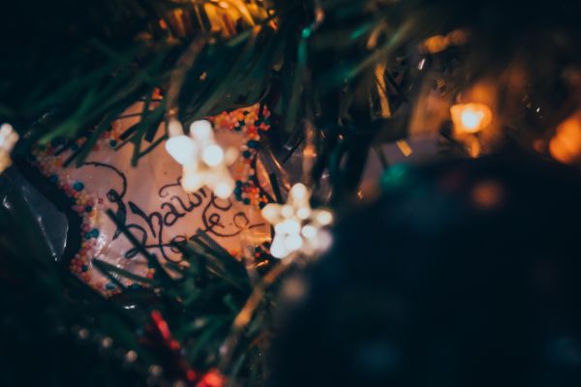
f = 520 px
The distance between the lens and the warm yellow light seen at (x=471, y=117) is 26.6 centimeters.
